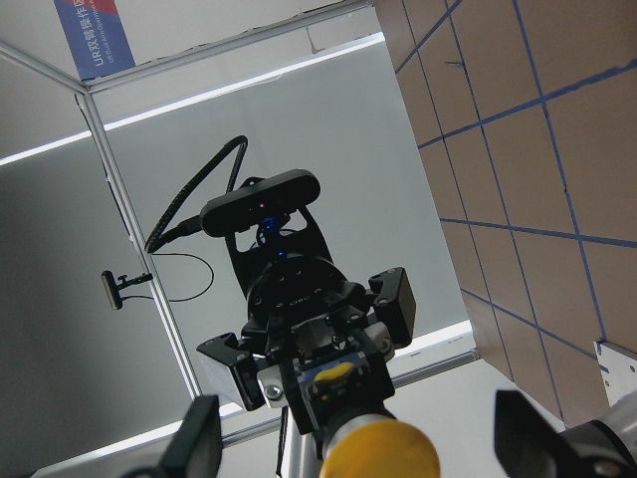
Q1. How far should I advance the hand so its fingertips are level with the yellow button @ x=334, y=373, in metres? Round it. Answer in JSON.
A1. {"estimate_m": 0.02}

